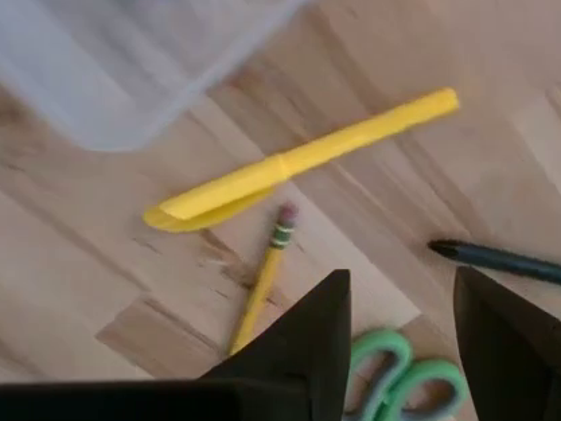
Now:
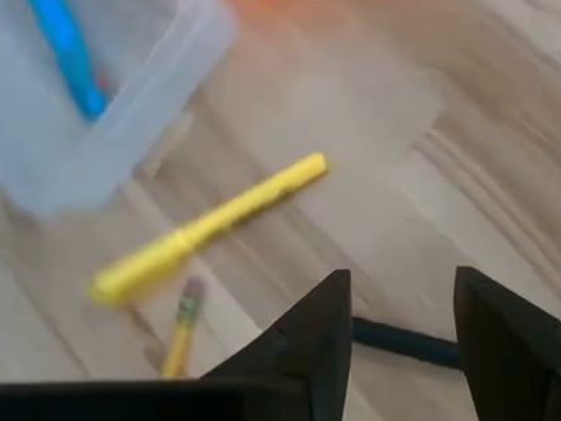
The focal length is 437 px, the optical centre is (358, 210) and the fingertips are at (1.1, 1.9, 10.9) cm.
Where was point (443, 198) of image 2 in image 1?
[557, 143]
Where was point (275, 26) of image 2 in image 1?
out of view
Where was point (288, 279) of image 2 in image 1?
[393, 205]
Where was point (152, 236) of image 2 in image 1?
[233, 162]
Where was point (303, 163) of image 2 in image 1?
[428, 99]
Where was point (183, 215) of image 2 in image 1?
[270, 136]
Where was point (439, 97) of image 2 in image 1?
out of view
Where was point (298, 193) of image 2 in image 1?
[414, 125]
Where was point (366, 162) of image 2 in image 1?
[493, 100]
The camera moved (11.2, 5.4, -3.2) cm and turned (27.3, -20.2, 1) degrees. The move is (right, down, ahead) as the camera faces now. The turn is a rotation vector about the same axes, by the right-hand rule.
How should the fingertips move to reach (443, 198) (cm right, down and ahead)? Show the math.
In image 1: (557, 143)
Lens distortion: small
Without the rotation = (557, 143) rotated by (-27.3, 20.2, -1) degrees = (809, 365)
Disparity in x = 809 - 443 = 366 px
Pixels from centre = 809 - 358 = 451 px
Depth = (focal length * move right - pixels from centre * move ahead) / disparity = (437 * 11.2 - 451 * (-3.2)) / 366 = (4894.4 - (-1443.2)) / 366 = 6337.6 / 366 = 17.3 cm
Right of the camera = (x - centre x) * depth / focal length = (443 - 358) * 17.3 / 437 = 3.4 cm
Down from the camera = (y - centre y) * depth / focal length = (198 - 210) * 17.3 / 437 = -0.5 cm
Offset = (right, down, depth) - fingertips = (3.4, -0.5, 17.3) - (1.1, 1.9, 10.9) = (2.3, -2.4, 6.4) cm
Between the fingers? no
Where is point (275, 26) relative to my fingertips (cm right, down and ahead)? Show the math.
In image 1: out of view, so can't triangulate
Depth ≈ 19.8 cm
Right of the camera = (x - centre x) * depth / focal length = (275 - 358) * 19.8 / 437 = -3.8 cm
Down from the camera = (y - centre y) * depth / focal length = (26 - 210) * 19.8 / 437 = -8.3 cm
Offset = (right, down, depth) - fingertips = (-3.8, -8.3, 19.8) - (1.1, 1.9, 10.9) = (-4.9, -10.2, 8.9) cm
Between the fingers? no
